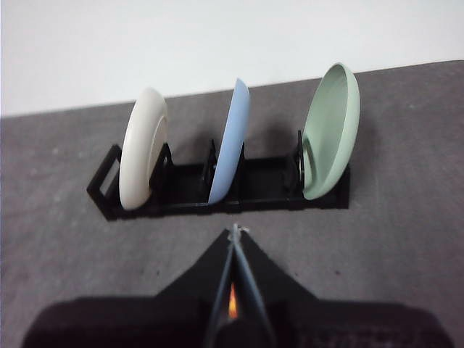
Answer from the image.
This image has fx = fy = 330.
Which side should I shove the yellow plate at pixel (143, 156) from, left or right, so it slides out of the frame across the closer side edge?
right
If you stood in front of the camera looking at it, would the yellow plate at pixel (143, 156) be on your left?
no
